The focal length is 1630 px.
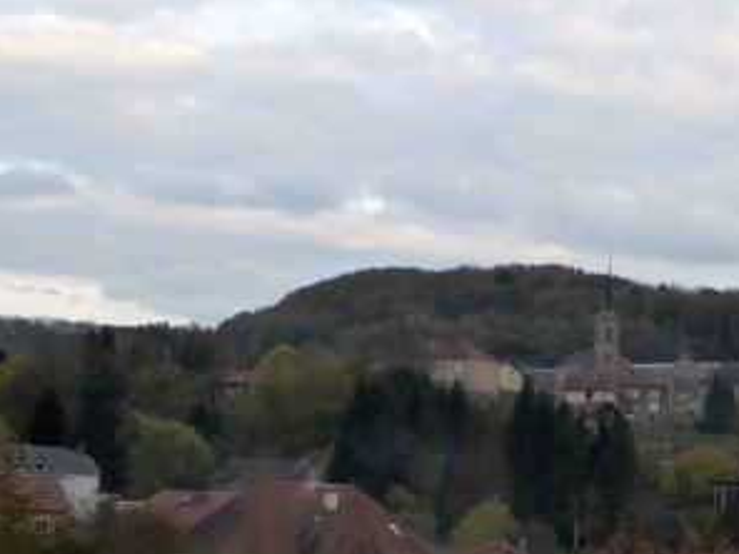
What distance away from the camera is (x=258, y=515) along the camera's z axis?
63809mm

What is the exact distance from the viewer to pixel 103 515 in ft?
165

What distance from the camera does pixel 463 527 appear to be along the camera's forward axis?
76.9 m

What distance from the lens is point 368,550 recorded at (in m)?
61.4
